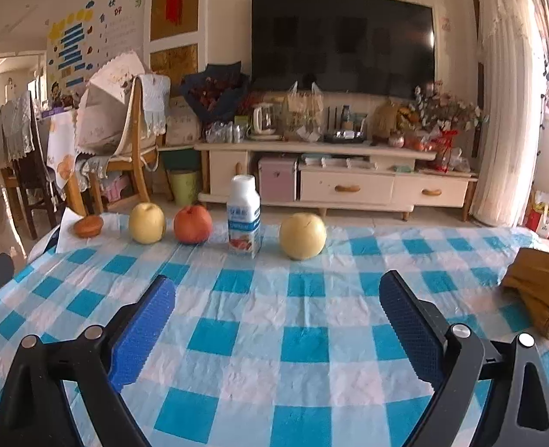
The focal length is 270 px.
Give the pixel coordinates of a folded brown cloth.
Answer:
[544,292]

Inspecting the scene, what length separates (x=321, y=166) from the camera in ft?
4.742

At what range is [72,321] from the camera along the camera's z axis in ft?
0.917

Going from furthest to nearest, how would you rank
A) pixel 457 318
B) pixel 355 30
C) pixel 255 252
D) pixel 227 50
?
1. pixel 227 50
2. pixel 355 30
3. pixel 255 252
4. pixel 457 318

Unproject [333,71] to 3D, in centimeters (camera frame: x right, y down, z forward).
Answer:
(36.0, -92.2, 139.4)

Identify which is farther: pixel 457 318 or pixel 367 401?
pixel 457 318

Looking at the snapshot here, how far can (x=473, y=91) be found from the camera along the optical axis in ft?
4.190

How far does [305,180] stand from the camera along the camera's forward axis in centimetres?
145.2

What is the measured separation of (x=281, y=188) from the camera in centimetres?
147.0

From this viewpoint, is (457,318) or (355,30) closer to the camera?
(457,318)

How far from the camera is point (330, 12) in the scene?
121.1 cm

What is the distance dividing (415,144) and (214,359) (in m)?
1.512

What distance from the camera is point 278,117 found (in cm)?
145.1

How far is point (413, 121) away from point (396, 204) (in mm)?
548

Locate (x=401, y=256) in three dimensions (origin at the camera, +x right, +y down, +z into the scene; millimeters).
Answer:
(226, 62, 432)

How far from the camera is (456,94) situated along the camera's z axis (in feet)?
4.350

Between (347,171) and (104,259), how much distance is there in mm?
1272

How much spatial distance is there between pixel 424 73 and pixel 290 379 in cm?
179.3
